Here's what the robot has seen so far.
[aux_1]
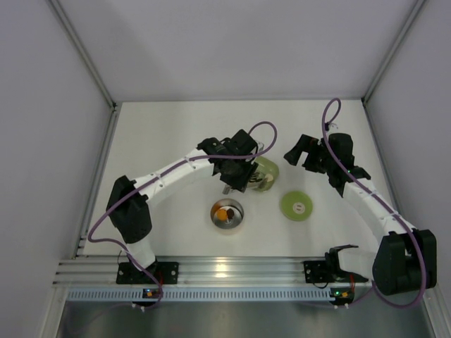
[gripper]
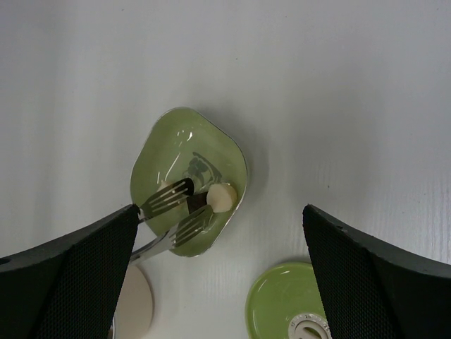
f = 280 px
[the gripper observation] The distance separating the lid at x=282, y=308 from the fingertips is 171 mm.
